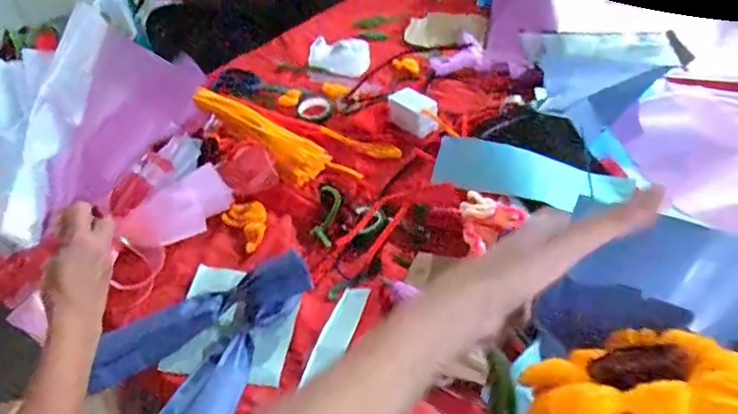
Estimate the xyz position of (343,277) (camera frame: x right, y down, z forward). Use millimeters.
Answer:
(-30, 85, 684)

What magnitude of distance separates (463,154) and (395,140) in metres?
0.12

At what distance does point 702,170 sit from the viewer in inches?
28.55

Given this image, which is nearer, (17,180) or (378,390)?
(378,390)

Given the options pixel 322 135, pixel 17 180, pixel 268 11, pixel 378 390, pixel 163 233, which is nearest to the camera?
pixel 378 390

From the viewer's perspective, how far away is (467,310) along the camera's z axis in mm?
306

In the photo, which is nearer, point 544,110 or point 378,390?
point 378,390

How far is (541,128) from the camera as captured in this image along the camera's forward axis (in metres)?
0.77

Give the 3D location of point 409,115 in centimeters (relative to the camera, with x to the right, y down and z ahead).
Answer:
(5.9, -13.2, 82.3)

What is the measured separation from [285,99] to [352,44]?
0.551 feet

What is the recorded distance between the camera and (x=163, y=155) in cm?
72.3

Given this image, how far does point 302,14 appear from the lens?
46.17 inches

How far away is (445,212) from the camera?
2.422 ft

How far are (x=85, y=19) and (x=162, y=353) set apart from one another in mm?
364

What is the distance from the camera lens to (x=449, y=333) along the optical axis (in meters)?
0.31

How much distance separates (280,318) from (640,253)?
1.331 feet

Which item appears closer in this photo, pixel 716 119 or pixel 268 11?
pixel 716 119

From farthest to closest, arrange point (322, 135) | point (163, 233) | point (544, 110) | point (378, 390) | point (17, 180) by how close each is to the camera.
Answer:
point (322, 135)
point (544, 110)
point (163, 233)
point (17, 180)
point (378, 390)

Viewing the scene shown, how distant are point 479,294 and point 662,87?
0.66m

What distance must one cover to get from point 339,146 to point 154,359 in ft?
1.27

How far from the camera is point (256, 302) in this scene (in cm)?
63.1

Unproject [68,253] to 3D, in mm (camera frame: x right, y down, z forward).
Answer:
(-279, 43, 529)

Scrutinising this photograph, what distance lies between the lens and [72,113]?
597 mm
